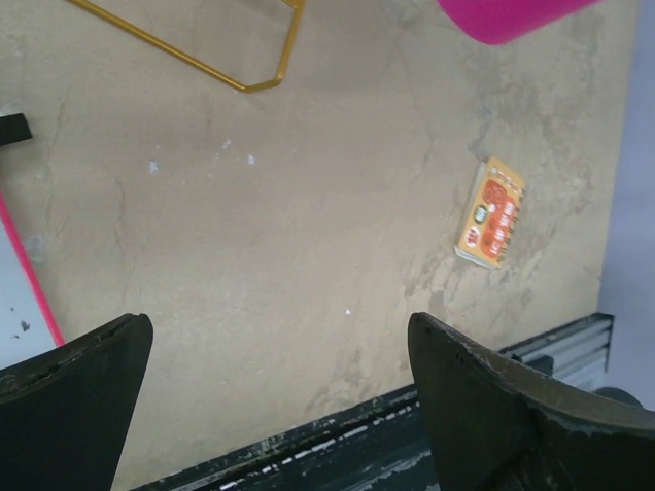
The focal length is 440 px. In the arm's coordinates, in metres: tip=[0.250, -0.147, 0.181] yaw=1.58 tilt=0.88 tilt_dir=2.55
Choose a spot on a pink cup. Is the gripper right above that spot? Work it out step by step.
Pink cup: pixel (494, 18)
Going straight down, the gripper lands at: (139, 255)
Gap right in the image ≈ 0.078 m
Gap up in the image ≈ 0.106 m
Image right, in the arm's axes = (cos(yaw), sin(yaw)) = (cos(1.58), sin(1.58)) = (-0.009, 1.000)
Image up, in the arm's axes = (-sin(yaw), cos(yaw)) = (-1.000, -0.009)
Move = gap right · image right + gap up · image up = 0.078 · (-0.009, 1.000) + 0.106 · (-1.000, -0.009) = (-0.107, 0.077) m
New position = tip + move = (0.250, -0.147) + (-0.107, 0.077) = (0.143, -0.070) m
Length of the move = √((-0.107)² + 0.077²) = 0.132 m
Lined up (within 0.02 m)? 0.132 ≥ 0.02, so no
